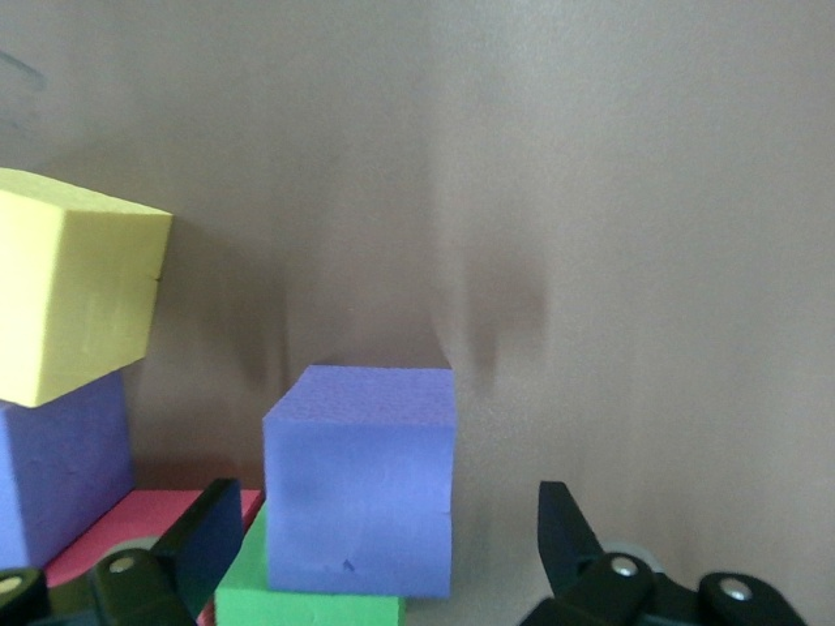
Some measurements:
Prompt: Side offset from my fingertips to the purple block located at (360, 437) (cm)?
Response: Left by 0.7 centimeters

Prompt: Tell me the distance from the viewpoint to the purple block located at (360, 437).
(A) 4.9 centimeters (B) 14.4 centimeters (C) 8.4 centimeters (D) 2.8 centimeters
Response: B

